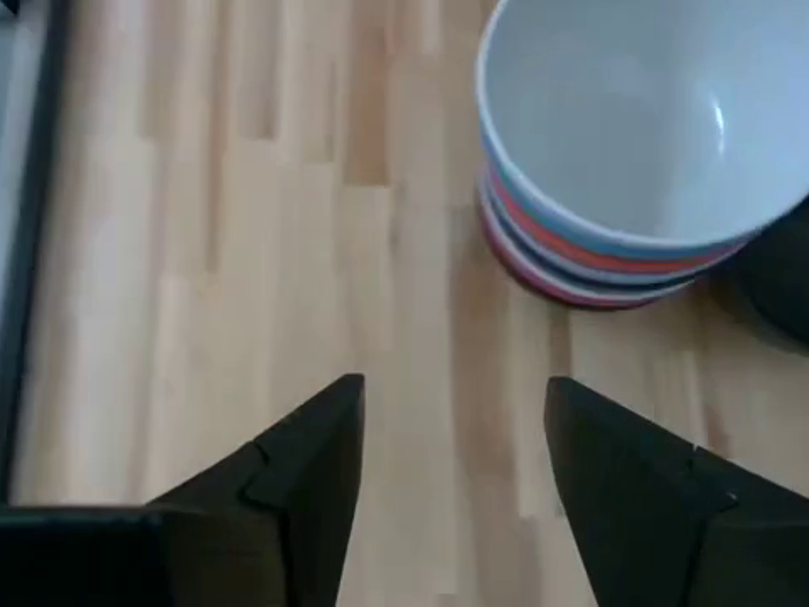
**What would it take, sideways and vertically, for the arm to point at the white bowl at <668, 103> in centimetres? Roughly is fine. Use signs: + is right and up.**
[12, 6]

**How far forward, along the gripper's axis, is the white bowl at <668, 103> from the tips of the jaws in centimetres? Roughly is fine.**
20

